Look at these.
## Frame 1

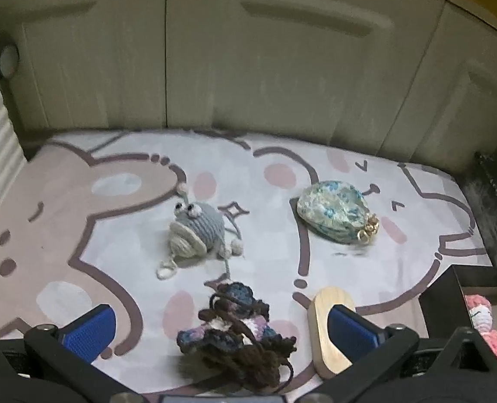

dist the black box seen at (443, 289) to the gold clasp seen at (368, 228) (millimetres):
115
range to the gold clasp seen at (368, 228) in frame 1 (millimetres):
367
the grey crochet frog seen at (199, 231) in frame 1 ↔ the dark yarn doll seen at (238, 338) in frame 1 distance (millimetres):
118
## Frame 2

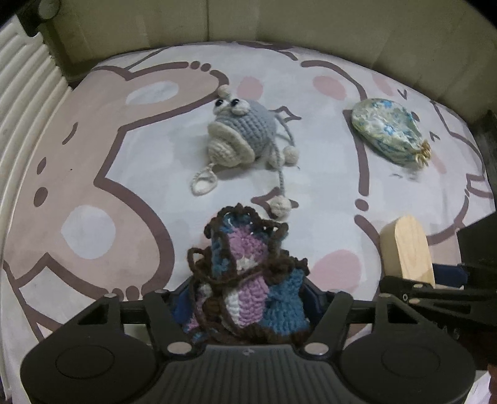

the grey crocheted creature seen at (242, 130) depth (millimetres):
159
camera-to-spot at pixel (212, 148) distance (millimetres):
170
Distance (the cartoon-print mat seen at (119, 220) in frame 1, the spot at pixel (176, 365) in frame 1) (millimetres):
180
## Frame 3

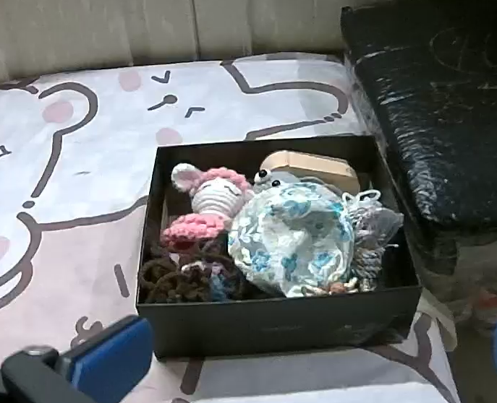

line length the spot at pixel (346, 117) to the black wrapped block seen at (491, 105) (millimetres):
184
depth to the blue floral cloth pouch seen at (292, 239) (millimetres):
393
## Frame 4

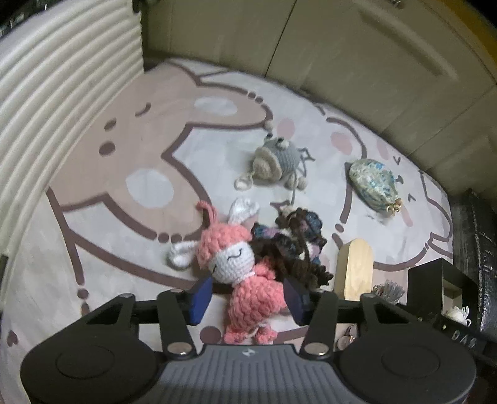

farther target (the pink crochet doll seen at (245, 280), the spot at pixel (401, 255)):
spot at pixel (401, 255)
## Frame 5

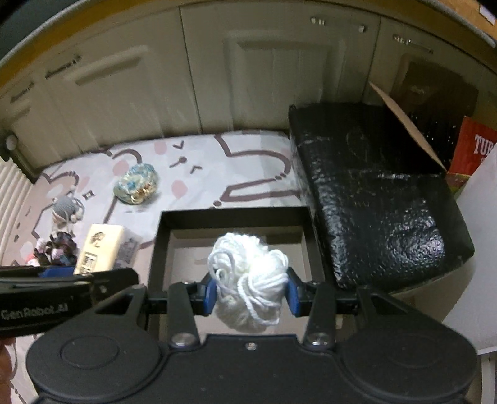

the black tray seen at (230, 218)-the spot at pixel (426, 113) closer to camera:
black tray seen at (230, 218)
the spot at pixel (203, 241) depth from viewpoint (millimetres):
342
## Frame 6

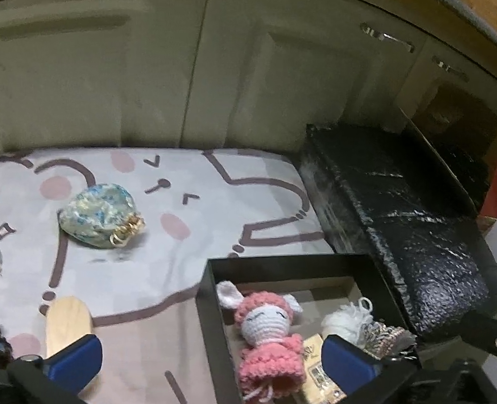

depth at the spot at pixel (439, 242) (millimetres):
402
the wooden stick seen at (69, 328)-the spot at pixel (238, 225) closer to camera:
wooden stick seen at (69, 328)
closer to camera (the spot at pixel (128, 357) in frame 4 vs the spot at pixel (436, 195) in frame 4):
spot at pixel (128, 357) in frame 4
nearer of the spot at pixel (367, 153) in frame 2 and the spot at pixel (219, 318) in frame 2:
spot at pixel (219, 318) in frame 2
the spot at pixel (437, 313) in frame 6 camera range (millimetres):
331
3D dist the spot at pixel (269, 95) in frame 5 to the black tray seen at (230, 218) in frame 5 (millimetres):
273
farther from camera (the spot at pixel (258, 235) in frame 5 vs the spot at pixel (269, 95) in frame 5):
spot at pixel (269, 95) in frame 5
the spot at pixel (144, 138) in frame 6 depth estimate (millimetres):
486
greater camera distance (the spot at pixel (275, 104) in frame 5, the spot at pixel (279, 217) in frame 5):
spot at pixel (275, 104) in frame 5
